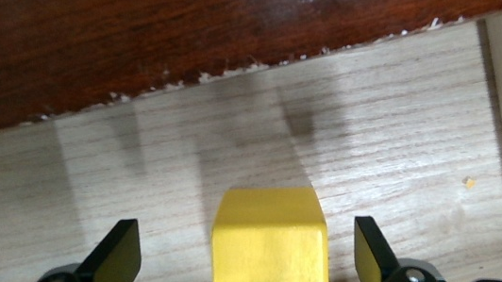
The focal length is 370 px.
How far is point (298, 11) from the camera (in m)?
0.107
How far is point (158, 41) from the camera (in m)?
0.108
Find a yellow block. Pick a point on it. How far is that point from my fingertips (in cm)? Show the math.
Where the fingertips would meet: pixel (247, 223), depth ~ 16.4 cm
Yellow block: pixel (269, 250), depth ~ 14.9 cm
Ahead = object depth - fingertip depth = 14.9 - 16.4 = -1.5 cm
Right of the fingertips ~ 1.0 cm
Down from the fingertips ~ 0.6 cm
Total distance = sqrt(ahead**2 + right**2 + down**2) = sqrt((-1.5)**2 + 1.0**2 + 0.6**2) = 1.9 cm
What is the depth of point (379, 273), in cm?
11.5
